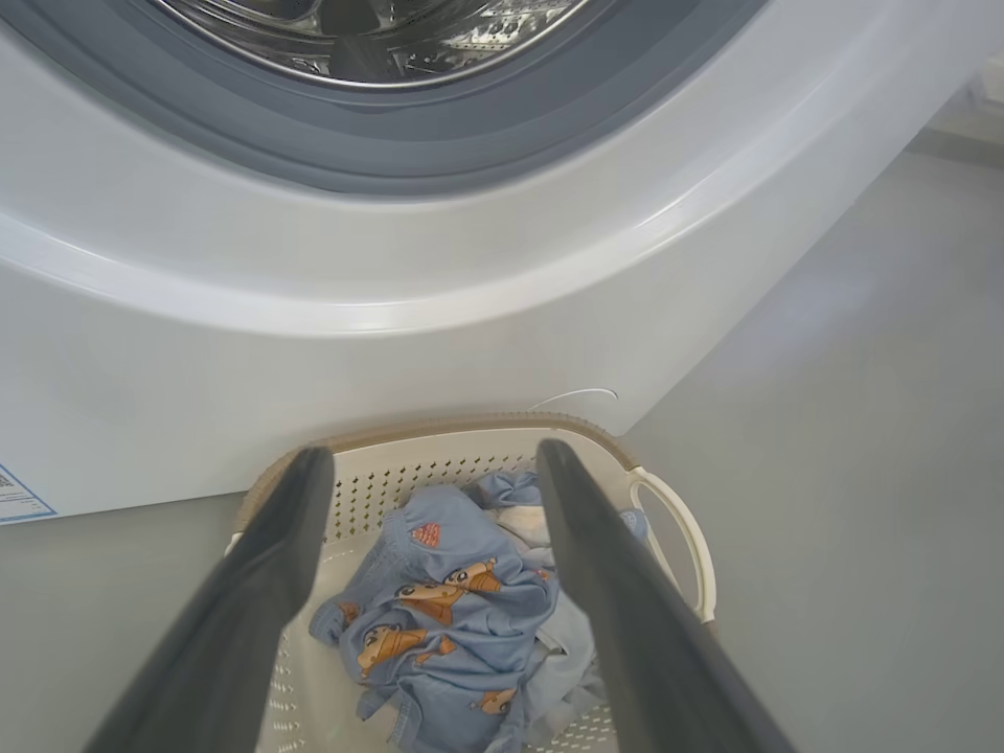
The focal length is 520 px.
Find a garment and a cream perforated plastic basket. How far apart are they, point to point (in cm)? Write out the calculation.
Garment: pixel (437, 613), depth ≈ 33.4 cm
Cream perforated plastic basket: pixel (401, 458), depth ≈ 37.3 cm
Gap in the image plane ≈ 9.8 cm
Depth gap = 37.3 − 33.4 = 3.9 cm
Distance = √(gap in the image plane² + depth gap²) = √(9.8² + 3.9²) = 10.5 cm
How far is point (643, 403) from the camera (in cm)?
49.4
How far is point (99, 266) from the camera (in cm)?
21.7
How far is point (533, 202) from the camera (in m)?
0.268
